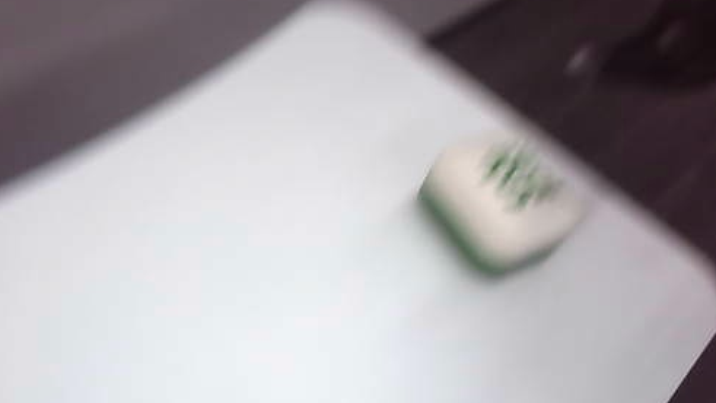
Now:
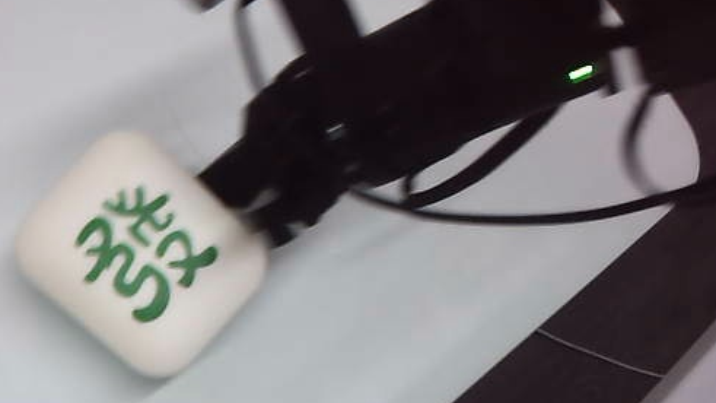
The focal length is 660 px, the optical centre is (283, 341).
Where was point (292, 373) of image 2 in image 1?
out of view
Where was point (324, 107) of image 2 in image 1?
moved
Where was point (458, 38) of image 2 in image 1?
moved
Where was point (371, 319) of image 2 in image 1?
out of view
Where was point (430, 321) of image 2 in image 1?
out of view
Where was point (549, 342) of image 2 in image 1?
out of view
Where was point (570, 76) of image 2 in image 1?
moved
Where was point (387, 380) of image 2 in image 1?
out of view
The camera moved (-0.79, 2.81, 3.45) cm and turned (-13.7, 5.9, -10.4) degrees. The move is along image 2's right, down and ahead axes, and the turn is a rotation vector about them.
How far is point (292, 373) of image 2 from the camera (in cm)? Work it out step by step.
Match in image 1: out of view, so can't triangulate
Depth by eye ≈ 38.4 cm
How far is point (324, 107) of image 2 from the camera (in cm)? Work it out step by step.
Match in image 1: it moved, so can't triangulate
Depth by eye ≈ 26.6 cm
